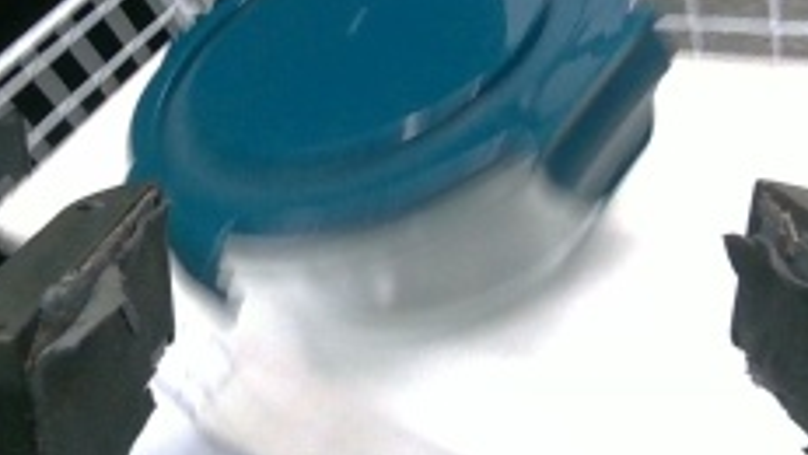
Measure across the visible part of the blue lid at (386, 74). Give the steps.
Physical span: about 14.5 cm
Edge pixels: (132, 133), (653, 14)
Apparent span = sqrt((653 - 132)^2 + (133 - 14)^2) = 534 px
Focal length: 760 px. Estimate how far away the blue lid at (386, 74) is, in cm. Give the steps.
Depth = focal length * physical span / apparent span = 760 * 14.5 / 534 = 20.6 cm
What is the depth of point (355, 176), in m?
0.17
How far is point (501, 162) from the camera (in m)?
0.16
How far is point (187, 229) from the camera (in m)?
0.18
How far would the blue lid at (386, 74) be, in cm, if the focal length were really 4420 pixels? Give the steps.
Depth = focal length * physical span / apparent span = 4420 * 14.5 / 534 = 120.0 cm
